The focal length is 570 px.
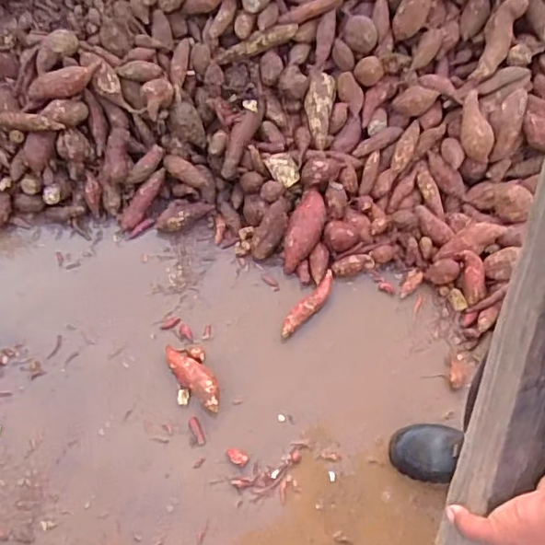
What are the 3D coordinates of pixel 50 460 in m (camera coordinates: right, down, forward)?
(-0.465, 0.393, 1.188)

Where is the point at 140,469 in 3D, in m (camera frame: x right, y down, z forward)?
(-0.276, 0.411, 1.189)

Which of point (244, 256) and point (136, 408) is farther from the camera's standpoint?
point (244, 256)

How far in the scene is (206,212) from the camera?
1493 mm

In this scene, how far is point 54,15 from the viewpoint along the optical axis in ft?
4.848

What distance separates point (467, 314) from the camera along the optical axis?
4.630ft

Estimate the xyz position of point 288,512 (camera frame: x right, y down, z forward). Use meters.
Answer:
(0.033, 0.493, 1.169)

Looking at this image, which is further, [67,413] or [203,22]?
[203,22]

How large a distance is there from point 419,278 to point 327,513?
0.616m

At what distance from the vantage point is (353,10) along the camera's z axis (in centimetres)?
153.1

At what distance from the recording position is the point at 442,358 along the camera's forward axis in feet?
4.475

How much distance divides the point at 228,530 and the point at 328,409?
1.089ft

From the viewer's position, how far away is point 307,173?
57.64 inches

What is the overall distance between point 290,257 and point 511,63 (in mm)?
763

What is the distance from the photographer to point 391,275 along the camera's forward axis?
146.3 centimetres

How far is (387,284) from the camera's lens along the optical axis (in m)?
1.452

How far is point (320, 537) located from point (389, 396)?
1.130 ft

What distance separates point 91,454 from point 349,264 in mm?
745

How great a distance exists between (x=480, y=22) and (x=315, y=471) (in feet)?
3.998

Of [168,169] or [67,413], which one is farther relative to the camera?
[168,169]

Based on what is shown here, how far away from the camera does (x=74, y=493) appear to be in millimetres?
1155
